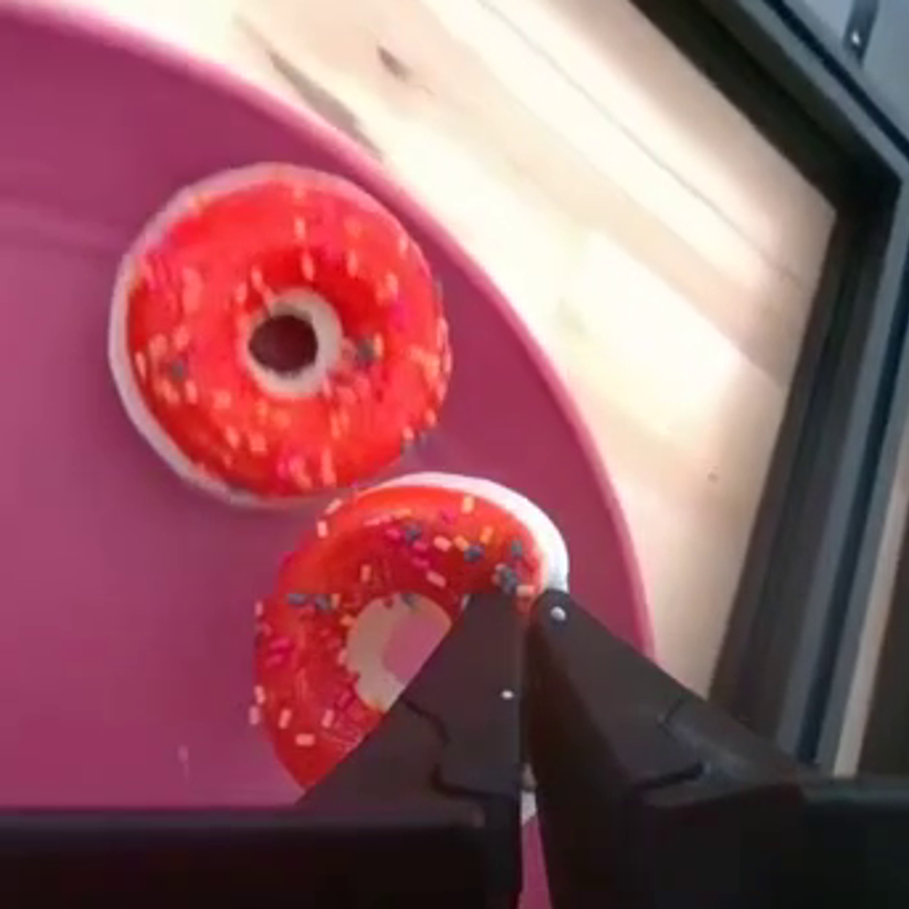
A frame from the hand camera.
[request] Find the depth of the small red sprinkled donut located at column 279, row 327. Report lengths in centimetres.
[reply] Roughly 12.9 centimetres from the viewpoint.
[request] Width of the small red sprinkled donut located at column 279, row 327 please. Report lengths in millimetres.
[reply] 48 millimetres
